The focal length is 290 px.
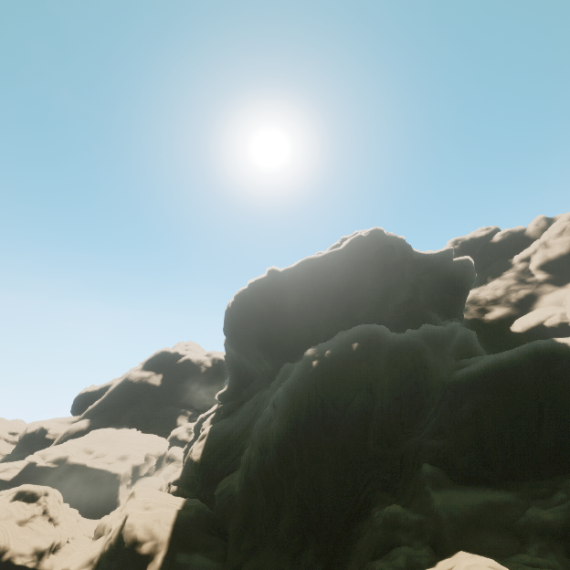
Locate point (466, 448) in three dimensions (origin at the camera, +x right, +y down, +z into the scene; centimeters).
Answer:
(1461, 1317, 2334)

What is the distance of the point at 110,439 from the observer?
78.4m

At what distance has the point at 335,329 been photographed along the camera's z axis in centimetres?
4578

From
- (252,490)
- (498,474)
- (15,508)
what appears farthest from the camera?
(15,508)

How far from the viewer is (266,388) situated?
4830cm

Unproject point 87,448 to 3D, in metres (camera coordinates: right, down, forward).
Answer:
(-48.33, 40.32, 71.70)

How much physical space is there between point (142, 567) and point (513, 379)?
119 feet

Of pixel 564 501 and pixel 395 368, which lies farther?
pixel 395 368

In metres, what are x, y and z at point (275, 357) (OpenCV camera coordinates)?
(-1.55, 12.26, 48.82)

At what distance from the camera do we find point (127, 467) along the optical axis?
67288 mm

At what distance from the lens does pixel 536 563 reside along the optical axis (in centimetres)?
1372

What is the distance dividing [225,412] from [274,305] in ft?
72.5

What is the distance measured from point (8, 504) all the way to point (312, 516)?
38.8 metres

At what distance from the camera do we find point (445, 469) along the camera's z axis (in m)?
22.7

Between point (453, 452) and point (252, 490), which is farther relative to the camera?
point (252, 490)

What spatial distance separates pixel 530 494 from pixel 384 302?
30661 mm

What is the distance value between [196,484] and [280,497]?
853 inches

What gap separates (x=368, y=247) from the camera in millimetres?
51647

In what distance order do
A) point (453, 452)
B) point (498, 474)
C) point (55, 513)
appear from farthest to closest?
1. point (55, 513)
2. point (453, 452)
3. point (498, 474)

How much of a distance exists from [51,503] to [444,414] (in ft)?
166

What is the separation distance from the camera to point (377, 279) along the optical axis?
48236 mm

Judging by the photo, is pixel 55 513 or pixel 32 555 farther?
pixel 55 513

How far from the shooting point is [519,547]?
15.3 metres
